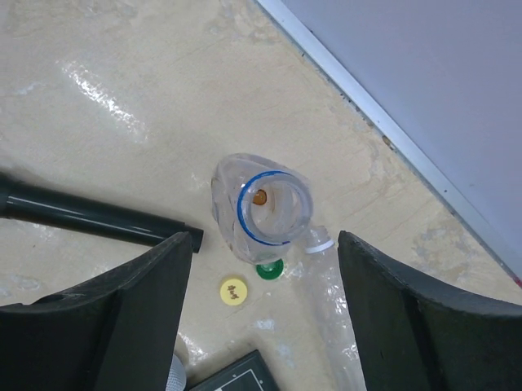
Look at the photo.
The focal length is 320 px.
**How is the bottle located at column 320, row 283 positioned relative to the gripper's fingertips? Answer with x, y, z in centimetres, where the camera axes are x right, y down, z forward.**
(6.0, 7.4, 20.8)

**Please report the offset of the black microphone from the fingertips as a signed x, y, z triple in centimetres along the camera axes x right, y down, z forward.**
(-21.3, -1.7, 13.1)

